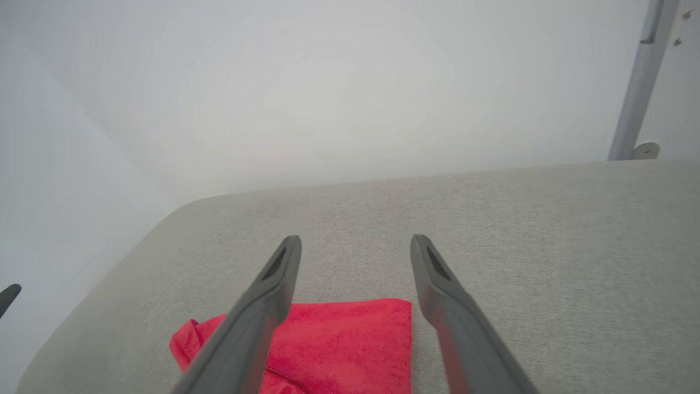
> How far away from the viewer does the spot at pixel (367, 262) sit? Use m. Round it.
0.33 metres.
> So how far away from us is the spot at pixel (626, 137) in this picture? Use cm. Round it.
49 centimetres.
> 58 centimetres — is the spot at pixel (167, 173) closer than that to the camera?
Nope.
